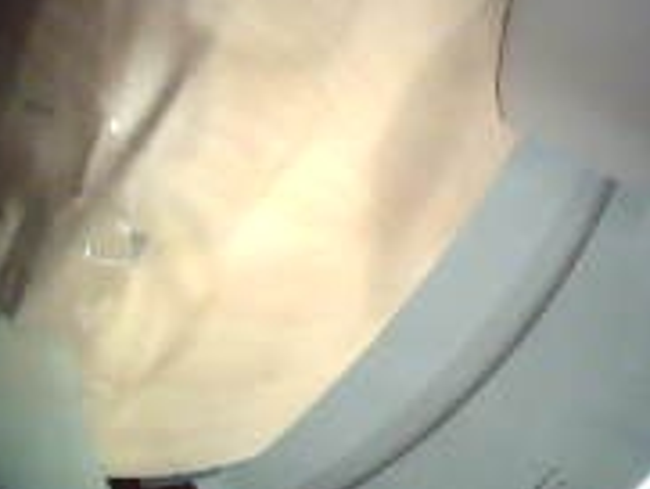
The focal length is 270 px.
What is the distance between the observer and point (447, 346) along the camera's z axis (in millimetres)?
654

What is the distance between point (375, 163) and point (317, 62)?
61 mm

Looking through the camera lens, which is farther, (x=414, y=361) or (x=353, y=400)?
(x=353, y=400)

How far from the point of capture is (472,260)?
0.636 meters

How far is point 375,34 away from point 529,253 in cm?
68.3

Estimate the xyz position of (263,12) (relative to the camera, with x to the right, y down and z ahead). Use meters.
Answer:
(-0.021, -0.066, 0.060)

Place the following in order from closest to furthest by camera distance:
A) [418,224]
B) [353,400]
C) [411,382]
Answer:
[418,224] < [411,382] < [353,400]

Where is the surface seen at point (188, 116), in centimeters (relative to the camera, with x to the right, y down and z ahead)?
(-4.2, -3.6, 7.1)

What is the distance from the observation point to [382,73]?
0.313ft

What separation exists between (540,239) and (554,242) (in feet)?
0.124

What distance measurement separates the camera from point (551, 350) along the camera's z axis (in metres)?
0.498

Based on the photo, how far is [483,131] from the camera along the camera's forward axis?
0.569 ft

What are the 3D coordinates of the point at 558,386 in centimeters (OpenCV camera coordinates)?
(52.3, 38.3, 47.5)

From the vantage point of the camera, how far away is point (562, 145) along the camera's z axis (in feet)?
0.466

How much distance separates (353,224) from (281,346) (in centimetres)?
10.3

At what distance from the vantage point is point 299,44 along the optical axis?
0.072 m

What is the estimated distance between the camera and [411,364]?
703 mm

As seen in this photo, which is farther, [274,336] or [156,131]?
[274,336]

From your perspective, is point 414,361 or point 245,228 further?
point 414,361

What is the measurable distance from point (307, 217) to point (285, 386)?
0.186 m

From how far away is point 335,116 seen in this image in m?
0.098

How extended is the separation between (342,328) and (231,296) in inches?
4.89

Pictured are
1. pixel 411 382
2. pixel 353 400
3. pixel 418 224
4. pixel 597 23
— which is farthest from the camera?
pixel 353 400
